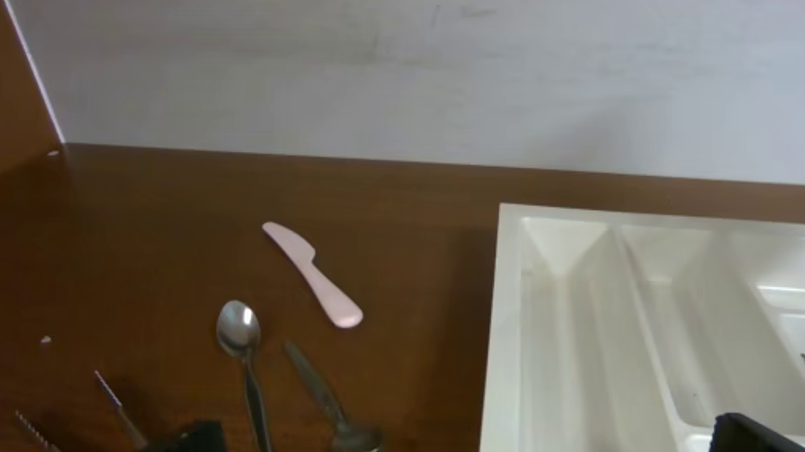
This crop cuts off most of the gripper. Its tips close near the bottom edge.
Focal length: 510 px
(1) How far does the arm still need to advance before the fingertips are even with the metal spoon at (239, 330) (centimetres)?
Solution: 22
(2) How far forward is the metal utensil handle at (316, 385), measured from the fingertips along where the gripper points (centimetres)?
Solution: 18
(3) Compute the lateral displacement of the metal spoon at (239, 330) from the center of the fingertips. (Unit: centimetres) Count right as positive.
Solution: -16
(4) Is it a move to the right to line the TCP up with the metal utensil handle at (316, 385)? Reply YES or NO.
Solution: NO
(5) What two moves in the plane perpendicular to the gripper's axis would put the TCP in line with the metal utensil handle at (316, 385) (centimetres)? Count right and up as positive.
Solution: -10, -14
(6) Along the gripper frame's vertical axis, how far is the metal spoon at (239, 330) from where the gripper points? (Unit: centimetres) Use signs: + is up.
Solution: -12
